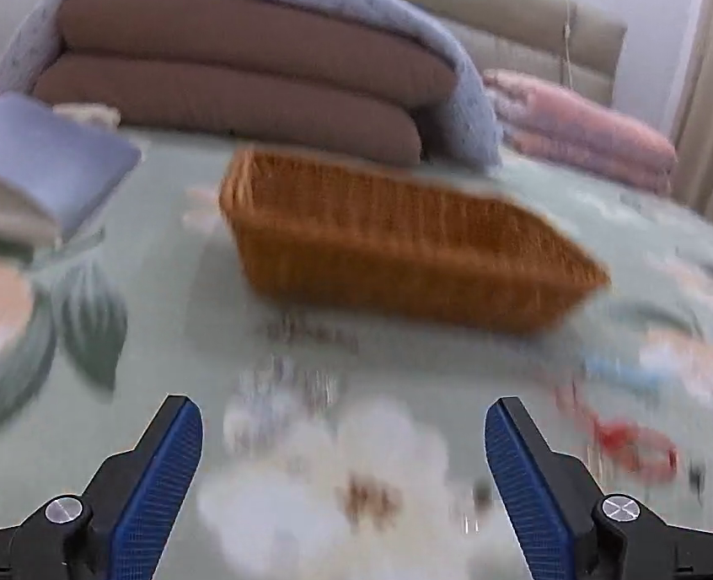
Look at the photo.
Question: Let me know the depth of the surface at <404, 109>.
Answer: roughly 825 mm

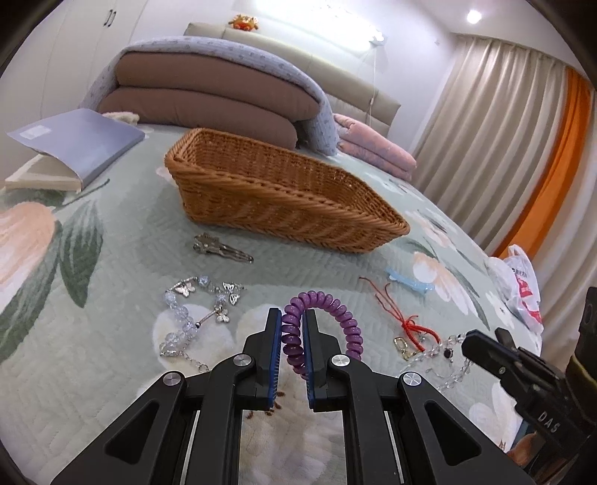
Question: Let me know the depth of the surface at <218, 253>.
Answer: roughly 195 mm

